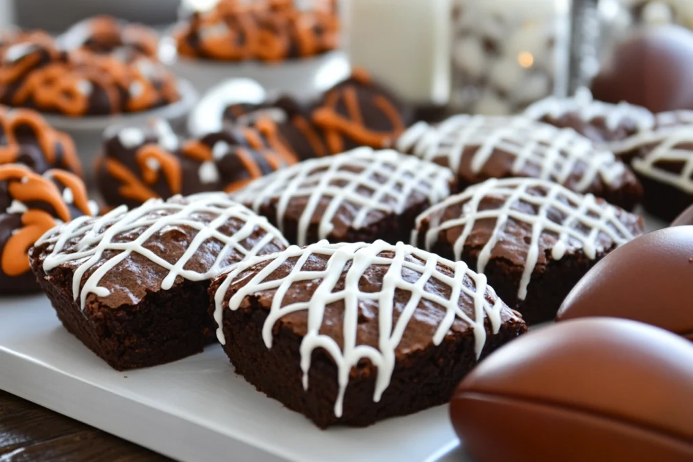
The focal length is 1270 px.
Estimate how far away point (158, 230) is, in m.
0.33
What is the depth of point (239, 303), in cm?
30.2
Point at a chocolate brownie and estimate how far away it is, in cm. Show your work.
Pixel: (359, 327)
Edge pixels: (218, 324), (525, 329)
Size in pixels = √((525 - 218)² + (329 - 324)²) = 307 px
Actual size ≈ 7.2 cm
Distance = focal length × actual size / size in pixels = 1270 × 7.2 / 307 = 29.8 cm
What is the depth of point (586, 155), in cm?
40.4
